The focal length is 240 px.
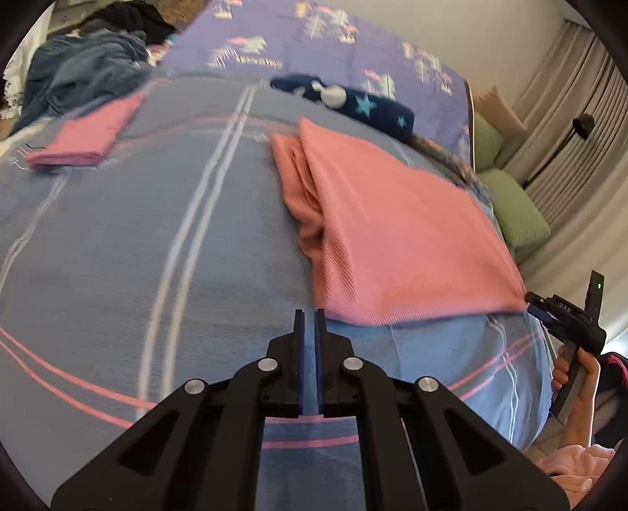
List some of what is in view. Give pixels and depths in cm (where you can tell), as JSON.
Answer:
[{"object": "purple print sheet", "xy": [314, 43]}, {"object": "bed", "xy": [117, 256], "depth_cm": 12.6}, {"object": "coral cloth", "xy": [392, 232], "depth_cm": 21.6}]

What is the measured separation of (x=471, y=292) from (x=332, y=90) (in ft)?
1.688

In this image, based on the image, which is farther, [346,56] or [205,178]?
[346,56]

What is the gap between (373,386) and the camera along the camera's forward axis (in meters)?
0.066

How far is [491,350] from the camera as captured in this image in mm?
186

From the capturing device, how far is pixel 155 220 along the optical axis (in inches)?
6.02

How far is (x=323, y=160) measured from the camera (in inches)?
8.62

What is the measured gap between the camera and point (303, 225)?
182 mm

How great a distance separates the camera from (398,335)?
160 millimetres

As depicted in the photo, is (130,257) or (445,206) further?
(445,206)

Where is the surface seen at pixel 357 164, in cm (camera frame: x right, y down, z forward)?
(5.4, -10.9, 26.8)

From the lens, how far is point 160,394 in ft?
0.287

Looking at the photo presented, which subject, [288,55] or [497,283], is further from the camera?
[288,55]

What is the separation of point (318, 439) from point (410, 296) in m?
0.125

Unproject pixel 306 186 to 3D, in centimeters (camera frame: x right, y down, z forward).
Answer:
(-0.4, -5.8, 19.7)

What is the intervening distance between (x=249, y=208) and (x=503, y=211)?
1.307m

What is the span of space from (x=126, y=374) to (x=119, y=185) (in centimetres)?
19.1

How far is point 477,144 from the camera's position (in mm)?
1080
